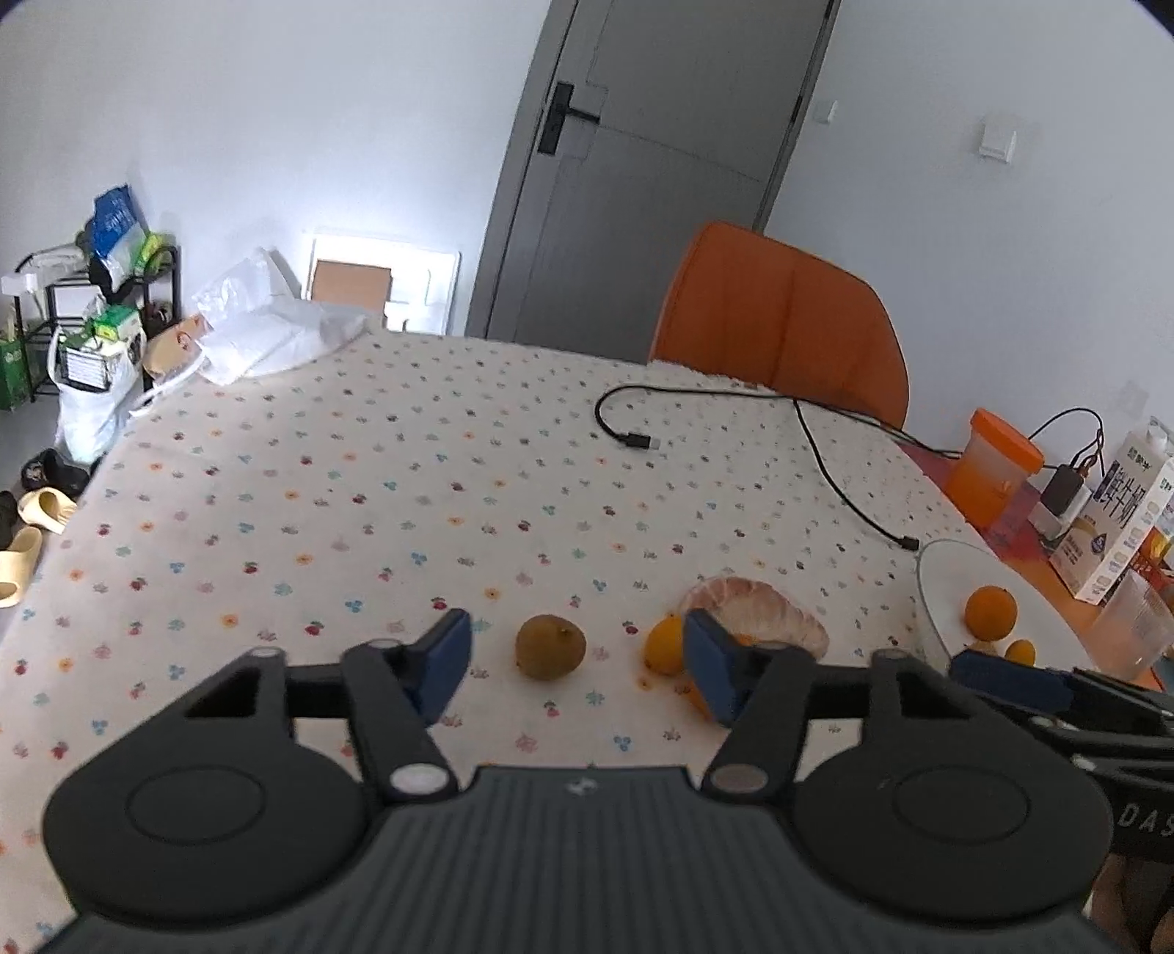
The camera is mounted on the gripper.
Measured across, the small brown round fruit @ (548, 647) comes to 3cm.
The camera is separated from the orange-lidded jar by 44cm.
